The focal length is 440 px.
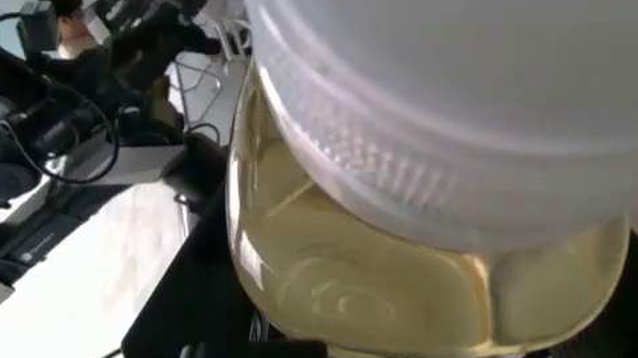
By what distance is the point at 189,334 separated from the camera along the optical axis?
0.077m

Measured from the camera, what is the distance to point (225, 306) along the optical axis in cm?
8.1

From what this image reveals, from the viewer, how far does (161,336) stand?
7.7 cm

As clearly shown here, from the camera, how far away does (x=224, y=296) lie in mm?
82
